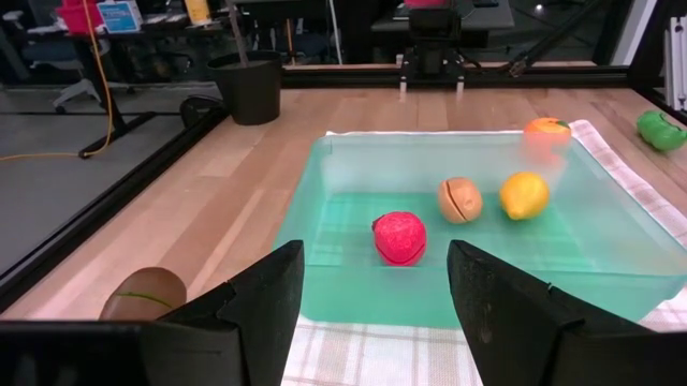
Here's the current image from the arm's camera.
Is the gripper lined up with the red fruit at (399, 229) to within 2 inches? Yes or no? No
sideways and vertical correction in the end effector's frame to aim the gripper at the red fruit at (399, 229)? 1.2 inches to the right, 2.5 inches down
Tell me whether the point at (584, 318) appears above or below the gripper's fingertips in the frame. Below
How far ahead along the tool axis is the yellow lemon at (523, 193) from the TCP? 7.9 inches
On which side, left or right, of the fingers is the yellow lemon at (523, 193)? Right
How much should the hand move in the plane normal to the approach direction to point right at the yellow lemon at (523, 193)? 5.9 inches to the right, 1.9 inches down
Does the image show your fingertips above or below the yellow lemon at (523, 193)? Below
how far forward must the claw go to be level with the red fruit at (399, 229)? 6.1 inches
